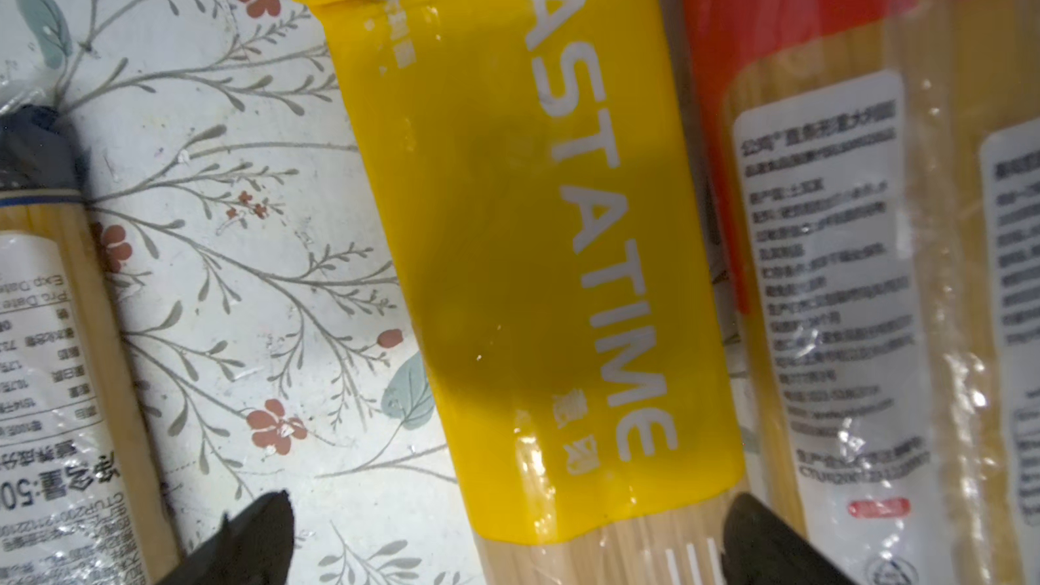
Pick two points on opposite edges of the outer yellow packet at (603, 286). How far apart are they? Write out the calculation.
True size ≈ 8.1 cm
Opposite edges: (411, 322), (708, 268)
Size in pixels = √((708 − 411)² + (322 − 268)²) = 302 px
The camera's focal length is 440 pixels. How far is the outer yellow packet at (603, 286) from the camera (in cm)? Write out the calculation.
Depth = focal length × true size ÷ size in pixels = 440 × 8.1 ÷ 302 = 11.8 cm
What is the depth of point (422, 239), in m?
0.115
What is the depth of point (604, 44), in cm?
10.4
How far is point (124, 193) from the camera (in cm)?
13.8
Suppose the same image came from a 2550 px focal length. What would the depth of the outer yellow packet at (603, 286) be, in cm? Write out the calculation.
Depth = focal length × true size ÷ size in pixels = 2550 × 8.1 ÷ 302 = 68.4 cm
